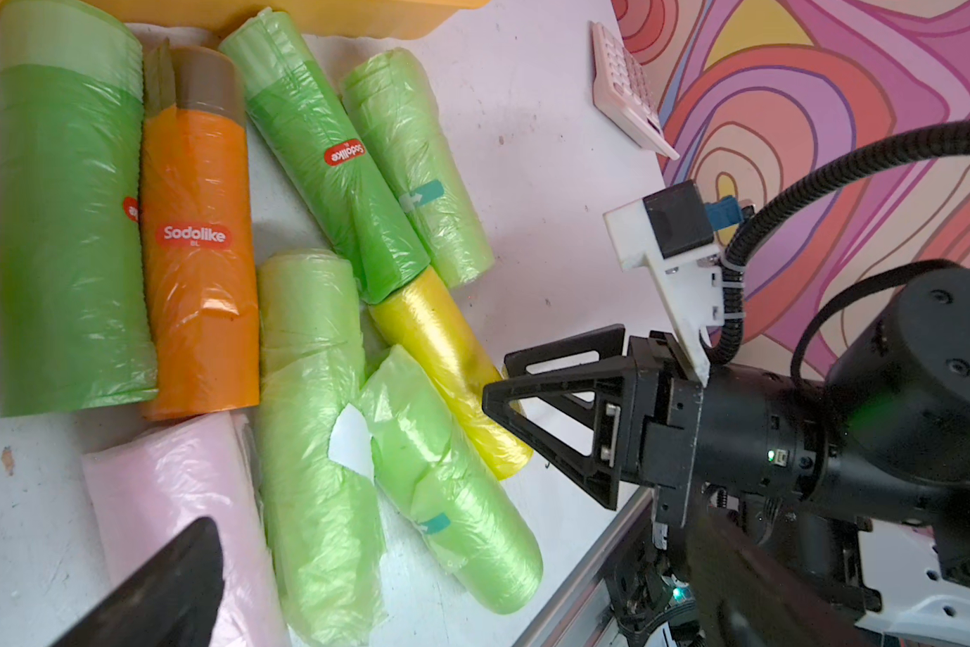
Reading the objects left to right like words in a sentence, does the pale green roll at (436, 480) come after or before the pink roll at (174, 476)?
after
Measuring in pixels up from the bottom edge of the photo, is the pink roll at (174, 476) at a lesser height than the yellow roll at (417, 318)?
yes
To pass between the yellow roll at (417, 318) and the pink roll at (174, 476) without going around either, which side of the yellow roll at (417, 318) should the fingers skim past, left or right?
left
Were both items moved onto the same ray from the camera without changing their distances, which would be the occluded one, the pink roll at (174, 476) or the yellow roll at (417, 318)?
the yellow roll
In a nearest-first ordering of the yellow roll at (417, 318) and the pink roll at (174, 476) by distance from the camera, would placing the pink roll at (174, 476) first be correct or wrong?
correct
